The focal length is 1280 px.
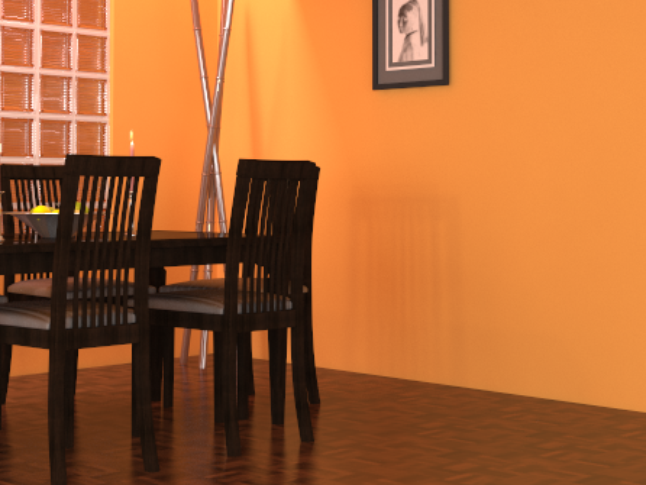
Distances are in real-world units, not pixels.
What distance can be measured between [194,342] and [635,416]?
206 cm

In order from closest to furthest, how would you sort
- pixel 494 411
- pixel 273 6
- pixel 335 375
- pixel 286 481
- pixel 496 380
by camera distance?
pixel 286 481
pixel 494 411
pixel 496 380
pixel 335 375
pixel 273 6

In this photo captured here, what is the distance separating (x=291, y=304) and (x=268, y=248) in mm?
203

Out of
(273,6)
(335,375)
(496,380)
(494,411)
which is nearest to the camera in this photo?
(494,411)

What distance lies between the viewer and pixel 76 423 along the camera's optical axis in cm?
394

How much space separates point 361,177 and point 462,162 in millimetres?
492

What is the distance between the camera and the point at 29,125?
16.2ft

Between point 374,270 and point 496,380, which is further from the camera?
point 374,270

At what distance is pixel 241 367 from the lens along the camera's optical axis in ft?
13.2

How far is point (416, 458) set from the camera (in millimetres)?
3515

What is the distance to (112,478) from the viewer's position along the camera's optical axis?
3.20 metres

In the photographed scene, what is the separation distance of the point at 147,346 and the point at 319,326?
79.5 inches

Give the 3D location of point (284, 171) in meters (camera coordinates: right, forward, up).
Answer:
(-0.11, 3.56, 0.20)

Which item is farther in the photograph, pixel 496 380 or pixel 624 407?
pixel 496 380

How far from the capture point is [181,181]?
549 cm

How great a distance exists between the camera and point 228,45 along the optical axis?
5.15 m

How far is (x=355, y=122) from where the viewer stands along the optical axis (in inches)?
201

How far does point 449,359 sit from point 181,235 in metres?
1.34

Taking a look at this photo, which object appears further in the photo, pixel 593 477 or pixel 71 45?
pixel 71 45

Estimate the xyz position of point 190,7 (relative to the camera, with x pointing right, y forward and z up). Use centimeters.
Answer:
(-57, 550, 102)

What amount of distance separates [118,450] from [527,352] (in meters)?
1.67

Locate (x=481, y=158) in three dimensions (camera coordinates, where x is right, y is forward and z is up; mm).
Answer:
(572, 4697, 306)

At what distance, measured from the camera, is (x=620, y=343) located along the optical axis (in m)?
4.35
